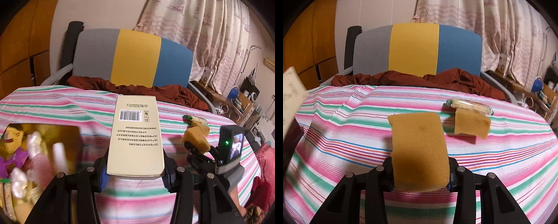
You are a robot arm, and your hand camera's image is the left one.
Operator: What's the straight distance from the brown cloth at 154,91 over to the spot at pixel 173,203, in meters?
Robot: 0.438 meters.
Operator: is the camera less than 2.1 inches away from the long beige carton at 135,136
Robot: No.
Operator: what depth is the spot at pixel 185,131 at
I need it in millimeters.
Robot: 262 millimeters.
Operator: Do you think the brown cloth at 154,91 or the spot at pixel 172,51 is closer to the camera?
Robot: The brown cloth at 154,91.
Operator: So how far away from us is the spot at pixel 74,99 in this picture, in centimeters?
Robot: 33.3 centimeters.
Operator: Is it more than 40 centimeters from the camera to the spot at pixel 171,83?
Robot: Yes.
